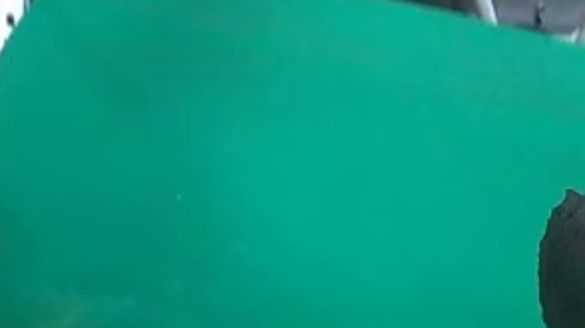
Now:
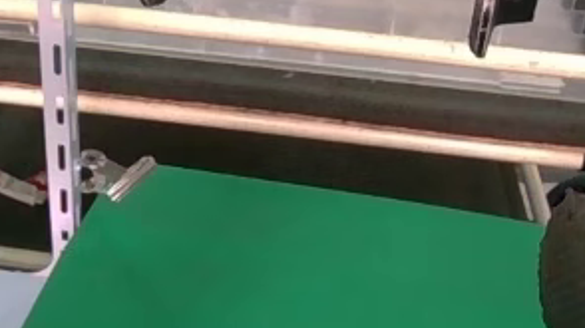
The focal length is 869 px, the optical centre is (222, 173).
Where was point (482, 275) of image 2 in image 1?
[479, 76]
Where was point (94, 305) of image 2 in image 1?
[54, 85]
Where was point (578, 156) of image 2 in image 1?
out of view
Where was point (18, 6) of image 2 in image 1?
out of view
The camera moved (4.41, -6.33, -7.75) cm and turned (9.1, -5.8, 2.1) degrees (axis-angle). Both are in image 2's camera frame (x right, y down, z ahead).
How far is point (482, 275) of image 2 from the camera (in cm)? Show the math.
Same point in image 1: (479, 76)
Lens distortion: small
Without the rotation = (479, 76) rotated by (-9.1, 5.8, -2.1) degrees = (575, 202)
Shift in x = 575 − 482 = 93 px
Pixels from centre = 575 − 222 = 353 px
Depth = (focal length × move right − pixels from centre × move ahead) ÷ shift = (869 × 4.41 − 353 × (-7.75)) ÷ 93 = (3832.29 − (-2735.75)) ÷ 93 = 6568.04 ÷ 93 = 70.6 cm
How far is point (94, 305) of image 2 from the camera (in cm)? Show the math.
Same point in image 1: (54, 85)
Lens distortion: small
Without the rotation = (54, 85) rotated by (-9.1, 5.8, -2.1) degrees = (144, 228)
Shift in y = 228 − 305 = -77 px
Pixels from centre = 228 − 173 = 55 px
Depth = (focal length × move down − pixels from centre × move ahead) ÷ shift = (869 × (-6.33) − 55 × (-7.75)) ÷ (-77) = (-5500.77 − (-426.25)) ÷ (-77) = -5074.52 ÷ (-77) = 65.9 cm
